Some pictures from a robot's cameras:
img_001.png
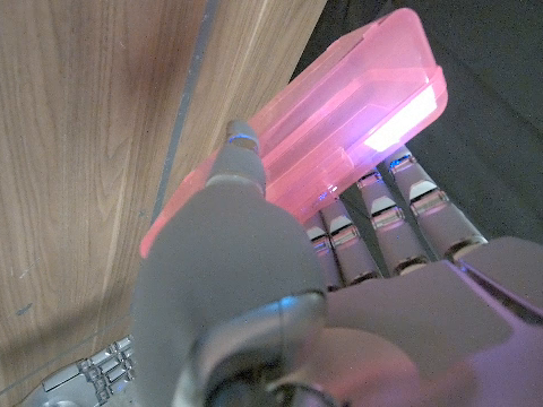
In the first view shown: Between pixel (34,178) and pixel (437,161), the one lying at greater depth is pixel (437,161).
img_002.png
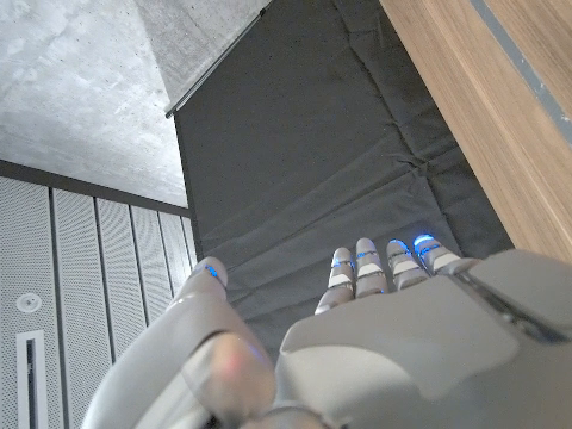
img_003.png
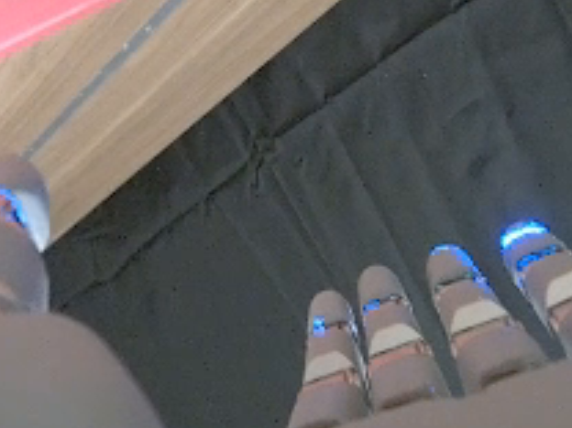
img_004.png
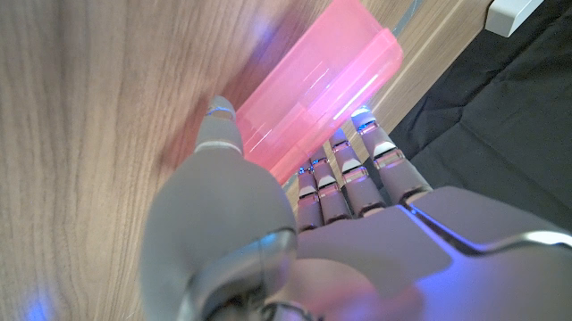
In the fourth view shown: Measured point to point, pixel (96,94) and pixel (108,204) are 4.2 inches apart.
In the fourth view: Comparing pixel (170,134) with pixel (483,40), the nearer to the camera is pixel (170,134).
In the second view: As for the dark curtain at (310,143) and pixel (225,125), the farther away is pixel (225,125).
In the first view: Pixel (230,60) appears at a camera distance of 17.4 inches.
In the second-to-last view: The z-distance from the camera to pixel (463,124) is 29.9 inches.
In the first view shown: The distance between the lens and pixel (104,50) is 12.2 inches.
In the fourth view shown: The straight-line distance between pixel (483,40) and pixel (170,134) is 25.8 inches.
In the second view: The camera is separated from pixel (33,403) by 39.0 inches.
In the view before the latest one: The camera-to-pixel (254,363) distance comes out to 39.2 inches.
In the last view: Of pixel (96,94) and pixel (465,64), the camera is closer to pixel (96,94).
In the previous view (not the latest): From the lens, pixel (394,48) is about 30.0 inches away.
